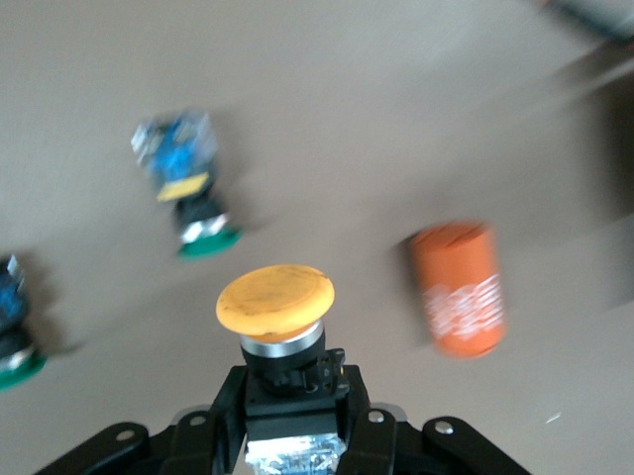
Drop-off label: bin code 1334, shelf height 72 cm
How far does the spot at pixel column 611, row 363 lie from the point of view of this shot? (Unit: cm) Answer: 31.1
Between the spot at pixel column 417, row 146 and the yellow-capped button at column 275, row 301, what's the distance? (Unit: cm) Answer: 16.8
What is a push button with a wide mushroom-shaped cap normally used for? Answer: It is normally pressed by hand to start, stop or otherwise control a machine.
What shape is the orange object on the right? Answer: It is roughly a cylinder.
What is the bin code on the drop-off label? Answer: Bin code 1334
How far from the camera would you say the spot at pixel column 289, row 46 is? (Unit: cm) Answer: 22.1
Compared to the yellow-capped button at column 275, row 301, how much farther from the lens is the spot at pixel column 417, row 146? (Unit: cm) Answer: 12.8
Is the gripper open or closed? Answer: It looks closed around the part with the yellow cap.
